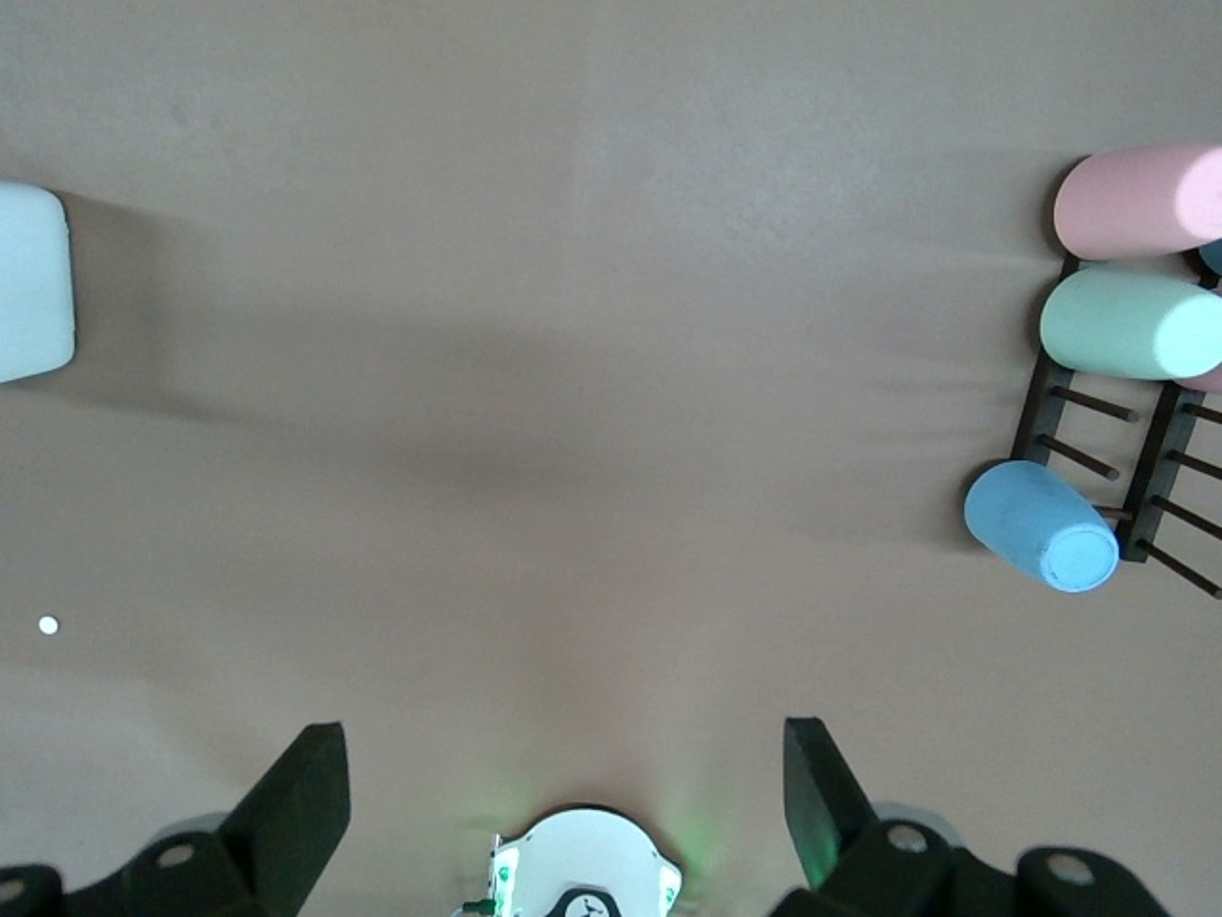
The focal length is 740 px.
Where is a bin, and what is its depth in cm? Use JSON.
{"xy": [33, 277], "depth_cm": 53.7}
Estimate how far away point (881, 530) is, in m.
0.634
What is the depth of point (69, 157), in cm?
56.6
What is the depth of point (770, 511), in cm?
63.2
